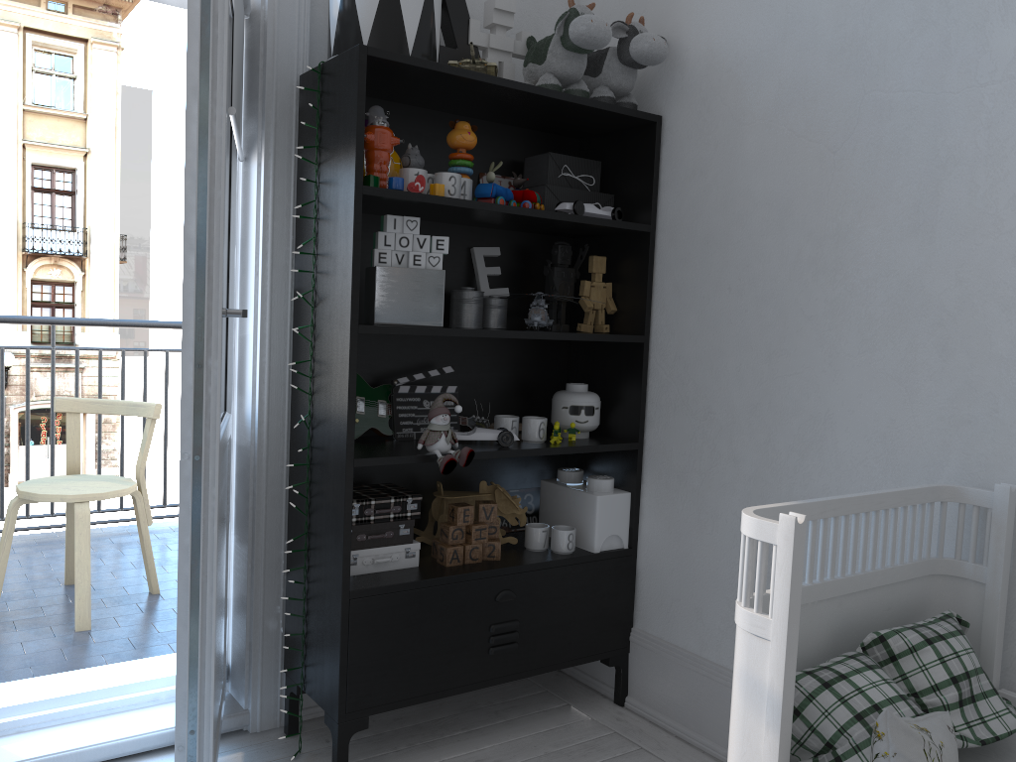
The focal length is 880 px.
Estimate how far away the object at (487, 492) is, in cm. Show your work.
Edges: (415, 529), (521, 531)
Actual size ≈ 29.8 cm
Size in the image = √((521 - 415)² + (531 - 529)²) = 106 px
Depth = focal length × actual size / size in the image = 880 × 29.8 / 106 = 247.4 cm
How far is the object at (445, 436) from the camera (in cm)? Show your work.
Edges: (445, 392), (445, 475)
Actual size ≈ 19.7 cm
Size in the image = 475 - 392 = 83 px
Depth = focal length × actual size / size in the image = 880 × 19.7 / 83 = 208.9 cm
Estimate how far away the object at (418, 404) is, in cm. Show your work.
Edges: (416, 373), (416, 440)
Actual size ≈ 18.2 cm
Size in the image = 440 - 373 = 67 px
Depth = focal length × actual size / size in the image = 880 × 18.2 / 67 = 239.0 cm
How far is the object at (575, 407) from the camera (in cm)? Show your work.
Edges: (578, 382), (578, 439)
Actual size ≈ 16.3 cm
Size in the image = 439 - 382 = 57 px
Depth = focal length × actual size / size in the image = 880 × 16.3 / 57 = 251.6 cm
